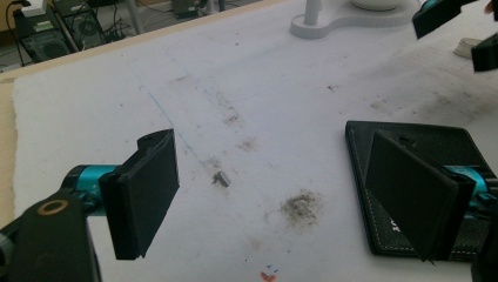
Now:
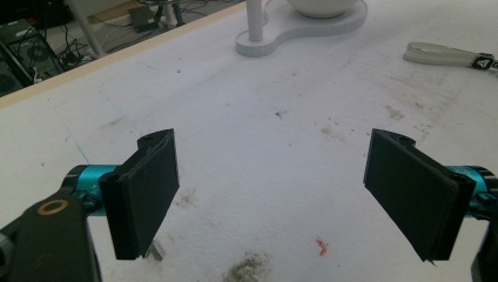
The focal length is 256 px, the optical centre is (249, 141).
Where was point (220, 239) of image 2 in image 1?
[278, 177]
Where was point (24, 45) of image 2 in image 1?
[77, 19]
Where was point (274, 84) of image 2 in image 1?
[326, 62]
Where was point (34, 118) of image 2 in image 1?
[111, 69]
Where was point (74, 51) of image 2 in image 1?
[118, 30]
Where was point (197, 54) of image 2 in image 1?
[254, 31]
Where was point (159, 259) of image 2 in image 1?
[225, 185]
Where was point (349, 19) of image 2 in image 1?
[401, 13]
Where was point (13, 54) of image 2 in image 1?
[66, 27]
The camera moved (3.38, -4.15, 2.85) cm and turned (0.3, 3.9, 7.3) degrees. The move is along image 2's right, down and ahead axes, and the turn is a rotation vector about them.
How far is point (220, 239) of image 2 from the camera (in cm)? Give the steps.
Same point in image 1: (278, 177)
Lens distortion: small
Corrected for the turn = (278, 177) rotated by (-0.3, -3.9, -7.3) degrees = (265, 175)
Shift in y = 175 - 239 = -64 px
Pixels from centre = 175 - 141 = 34 px
Depth = (focal length × move down - pixels from centre × move ahead) / shift = (256 × (-4.15) - 34 × 2.85) / (-64) = (-1062.4 - 96.9) / (-64) = -1159.3 / (-64) = 18.1 cm
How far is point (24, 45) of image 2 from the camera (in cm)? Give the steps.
Same point in image 1: (77, 19)
Lens distortion: small
Corrected for the turn = (77, 19) rotated by (-0.3, -3.9, -7.3) degrees = (36, 39)
Shift in x = 36 - 24 = 12 px
Pixels from centre = 36 - 249 = -213 px
Depth = (focal length × move right - pixels from centre × move ahead) / shift = (256 × 3.38 - (-213) × 2.85) / 12 = (865.28 - (-607.05)) / 12 = 1472.33 / 12 = 122.7 cm
